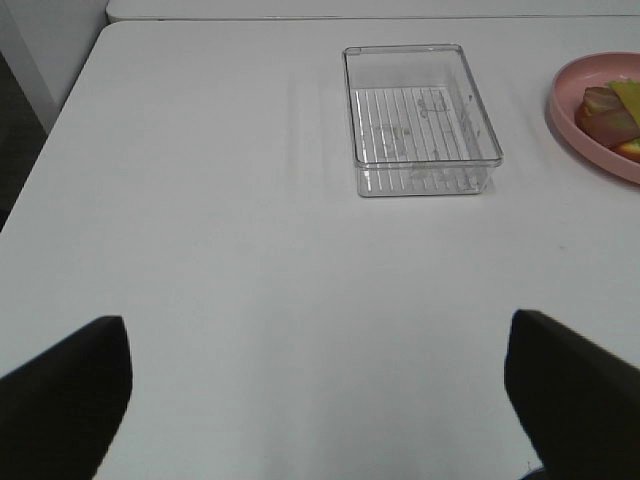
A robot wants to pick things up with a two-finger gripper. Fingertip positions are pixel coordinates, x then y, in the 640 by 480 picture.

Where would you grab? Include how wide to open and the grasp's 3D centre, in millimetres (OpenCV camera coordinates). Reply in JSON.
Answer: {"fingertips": [[336, 132], [364, 131]], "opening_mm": 29, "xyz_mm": [34, -91, 522]}

